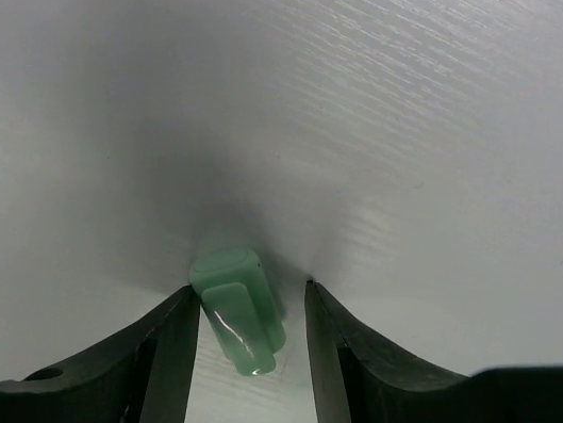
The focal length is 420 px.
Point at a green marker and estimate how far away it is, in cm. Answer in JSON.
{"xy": [229, 280], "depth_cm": 12.8}
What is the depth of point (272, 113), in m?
0.118
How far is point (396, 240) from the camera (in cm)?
13.9
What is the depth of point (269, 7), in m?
0.104
